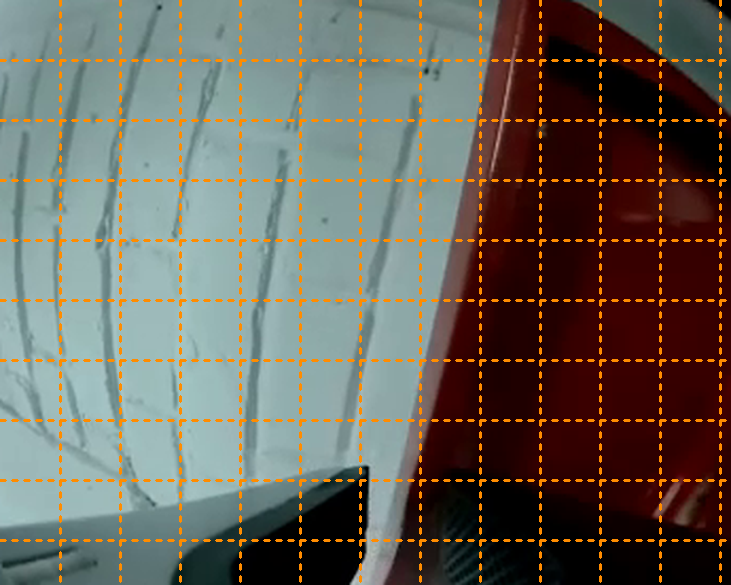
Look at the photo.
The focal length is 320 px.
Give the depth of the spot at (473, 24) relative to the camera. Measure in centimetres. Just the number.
14
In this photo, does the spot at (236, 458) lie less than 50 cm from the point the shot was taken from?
yes
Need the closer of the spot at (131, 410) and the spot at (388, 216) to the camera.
spot at (388, 216)
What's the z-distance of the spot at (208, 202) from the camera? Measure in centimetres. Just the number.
18
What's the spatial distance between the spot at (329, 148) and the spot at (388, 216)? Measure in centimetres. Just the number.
5
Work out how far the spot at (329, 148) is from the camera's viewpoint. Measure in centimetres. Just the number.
16
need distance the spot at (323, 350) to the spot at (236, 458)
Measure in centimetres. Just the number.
12
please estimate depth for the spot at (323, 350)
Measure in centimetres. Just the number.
19
